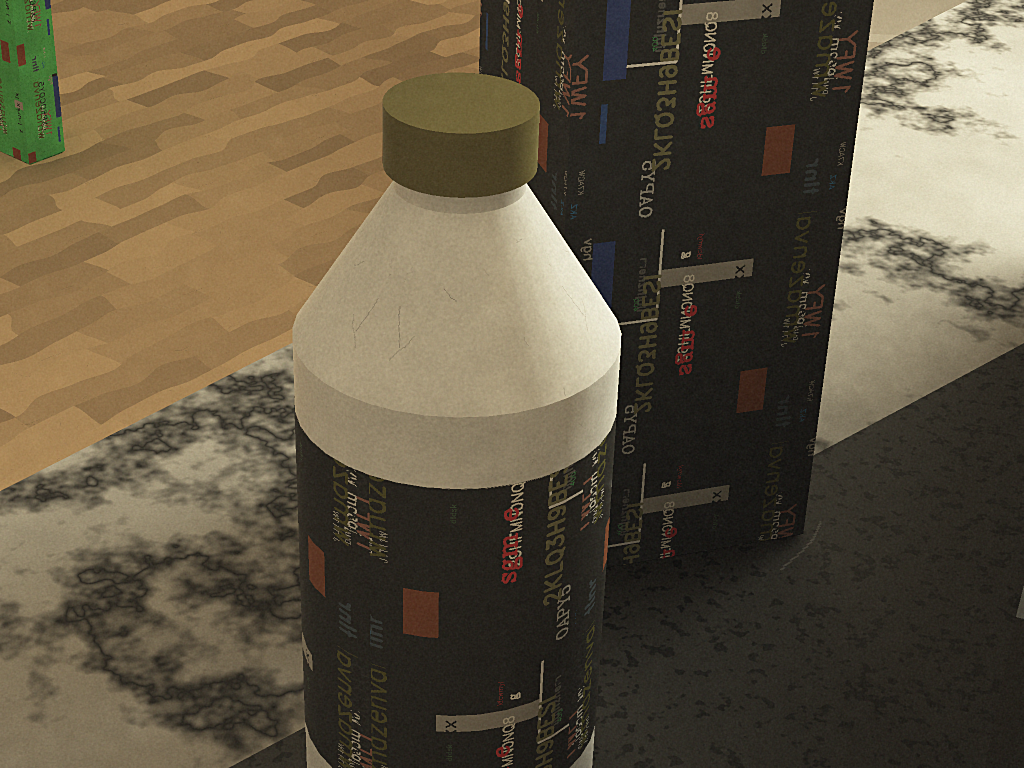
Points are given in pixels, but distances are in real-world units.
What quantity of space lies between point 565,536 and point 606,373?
1.37 inches

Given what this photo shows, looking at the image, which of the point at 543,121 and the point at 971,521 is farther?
the point at 971,521

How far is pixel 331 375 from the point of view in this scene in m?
0.37

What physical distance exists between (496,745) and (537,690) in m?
0.01

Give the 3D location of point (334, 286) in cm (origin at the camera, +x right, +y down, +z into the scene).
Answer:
(-3.5, -1.9, 37.5)

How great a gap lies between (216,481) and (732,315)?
0.16 meters

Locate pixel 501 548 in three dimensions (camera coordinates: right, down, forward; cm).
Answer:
(-0.2, 3.3, 37.7)

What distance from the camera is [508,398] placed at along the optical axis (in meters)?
0.36

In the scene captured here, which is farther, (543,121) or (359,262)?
(543,121)

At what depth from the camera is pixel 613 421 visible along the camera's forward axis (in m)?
0.39

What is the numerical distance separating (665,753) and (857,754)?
0.150 feet

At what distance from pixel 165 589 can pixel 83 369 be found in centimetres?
170.0

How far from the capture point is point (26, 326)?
2.23 meters

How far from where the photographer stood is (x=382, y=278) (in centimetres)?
36.4

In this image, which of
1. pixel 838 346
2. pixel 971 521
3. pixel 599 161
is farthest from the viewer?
pixel 838 346

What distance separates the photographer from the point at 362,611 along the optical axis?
389mm

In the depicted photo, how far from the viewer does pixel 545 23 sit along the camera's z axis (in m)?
0.45

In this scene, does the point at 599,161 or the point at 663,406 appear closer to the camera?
the point at 599,161

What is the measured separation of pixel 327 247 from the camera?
242.9 cm

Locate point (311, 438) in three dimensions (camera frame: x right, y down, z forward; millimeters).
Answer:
(-40, 11, 380)

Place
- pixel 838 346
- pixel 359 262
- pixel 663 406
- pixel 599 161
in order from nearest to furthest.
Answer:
1. pixel 359 262
2. pixel 599 161
3. pixel 663 406
4. pixel 838 346

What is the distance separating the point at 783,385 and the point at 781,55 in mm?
93

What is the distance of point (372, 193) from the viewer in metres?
2.57
